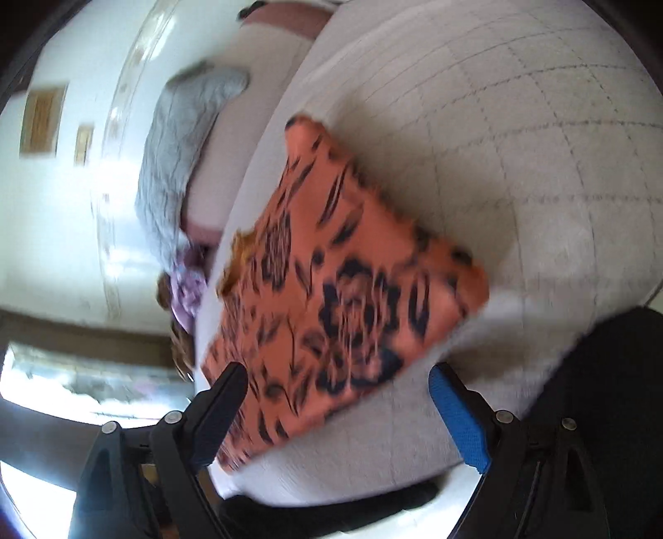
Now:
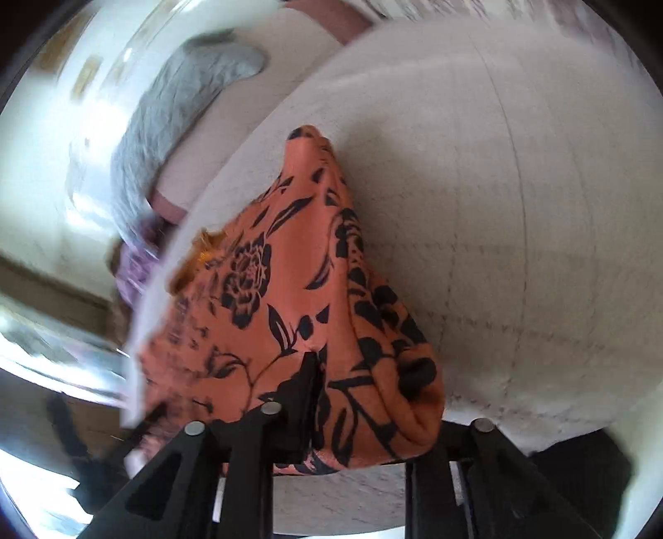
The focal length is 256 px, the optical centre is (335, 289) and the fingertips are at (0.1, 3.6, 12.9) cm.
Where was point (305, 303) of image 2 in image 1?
[321, 242]
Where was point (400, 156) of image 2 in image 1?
[379, 110]
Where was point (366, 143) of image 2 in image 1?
[352, 111]
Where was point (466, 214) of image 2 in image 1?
[437, 133]
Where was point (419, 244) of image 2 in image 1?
[408, 164]
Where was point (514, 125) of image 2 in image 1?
[458, 50]
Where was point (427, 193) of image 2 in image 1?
[405, 128]
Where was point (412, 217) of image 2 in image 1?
[398, 149]
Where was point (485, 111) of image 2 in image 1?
[434, 49]
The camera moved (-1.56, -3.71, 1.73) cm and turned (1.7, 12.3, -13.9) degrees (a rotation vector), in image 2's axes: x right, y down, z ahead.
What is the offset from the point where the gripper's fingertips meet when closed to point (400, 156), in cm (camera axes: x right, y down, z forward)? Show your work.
Same point in image 1: (379, 110)
Lens distortion: too large to triangulate
Depth by eye: about 17.1 cm
Right of the camera: about 4.9 cm
Down from the camera: about -10.2 cm
From the fingertips = (right, down, depth) - fingertips = (4.9, -10.2, 17.1) - (0.1, 3.6, 12.9) = (4.8, -13.8, 4.2) cm
If I closed now, would that point be between the fingertips? no
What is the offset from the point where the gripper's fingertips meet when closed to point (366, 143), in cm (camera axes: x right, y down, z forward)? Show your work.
Same point in image 1: (352, 111)
Lens distortion: too large to triangulate
Depth by eye: about 20.6 cm
Right of the camera: about 2.8 cm
Down from the camera: about -13.5 cm
From the fingertips = (right, down, depth) - fingertips = (2.8, -13.5, 20.6) - (0.1, 3.6, 12.9) = (2.7, -17.1, 7.7) cm
If I closed now, would that point be between the fingertips? no
